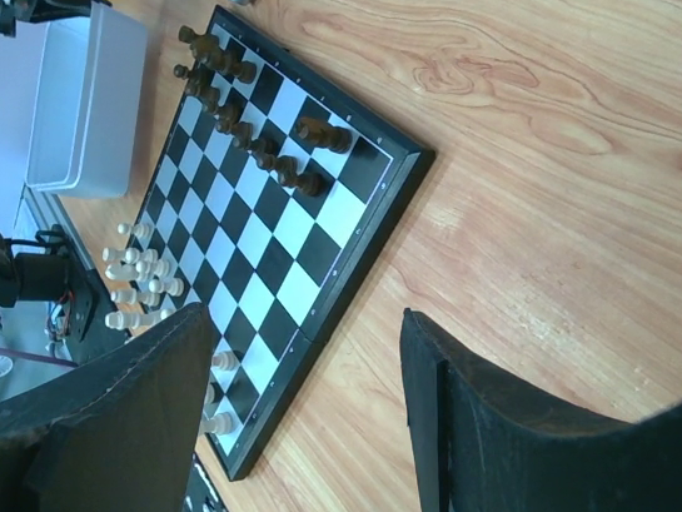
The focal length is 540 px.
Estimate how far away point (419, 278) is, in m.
0.31
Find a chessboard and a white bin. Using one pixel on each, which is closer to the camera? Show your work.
Chessboard: at (269, 247), depth ≈ 38.7 cm
White bin: at (81, 147), depth ≈ 52.7 cm
Compare the depths: 38.7 < 52.7
Answer: chessboard
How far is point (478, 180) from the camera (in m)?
0.29
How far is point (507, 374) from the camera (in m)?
0.09
